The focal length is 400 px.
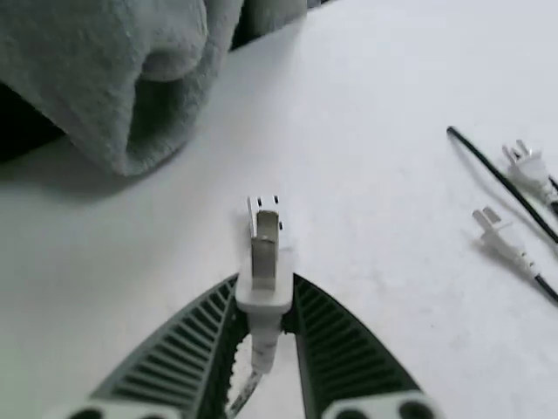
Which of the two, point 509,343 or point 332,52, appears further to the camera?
point 332,52

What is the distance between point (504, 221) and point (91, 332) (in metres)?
0.275

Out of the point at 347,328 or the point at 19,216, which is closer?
the point at 347,328

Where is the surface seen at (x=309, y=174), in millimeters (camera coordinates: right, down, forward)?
(30, -24, 309)

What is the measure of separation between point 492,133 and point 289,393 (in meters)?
0.253

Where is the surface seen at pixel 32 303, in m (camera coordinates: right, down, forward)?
(-0.155, 0.064, 0.260)

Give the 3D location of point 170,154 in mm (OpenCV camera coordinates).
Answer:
(-84, -43, 332)

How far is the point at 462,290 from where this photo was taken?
0.814 ft

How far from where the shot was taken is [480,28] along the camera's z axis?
15.69 inches

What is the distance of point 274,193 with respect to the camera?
301 mm

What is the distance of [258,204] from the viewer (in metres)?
0.291

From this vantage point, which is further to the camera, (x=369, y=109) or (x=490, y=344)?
(x=369, y=109)

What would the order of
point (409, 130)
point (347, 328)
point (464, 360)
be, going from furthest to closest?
point (409, 130)
point (464, 360)
point (347, 328)

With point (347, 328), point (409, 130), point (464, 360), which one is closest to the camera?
point (347, 328)

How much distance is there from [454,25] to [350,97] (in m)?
0.152

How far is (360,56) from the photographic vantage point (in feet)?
1.267

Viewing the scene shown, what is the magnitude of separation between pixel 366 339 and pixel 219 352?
0.115ft

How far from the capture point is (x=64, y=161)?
33.5 cm

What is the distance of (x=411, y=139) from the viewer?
322mm

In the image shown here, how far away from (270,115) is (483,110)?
18.0 centimetres

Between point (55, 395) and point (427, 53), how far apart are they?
40.3 cm

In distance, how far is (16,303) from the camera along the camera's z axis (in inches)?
10.24

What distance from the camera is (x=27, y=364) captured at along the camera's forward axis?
23.8cm
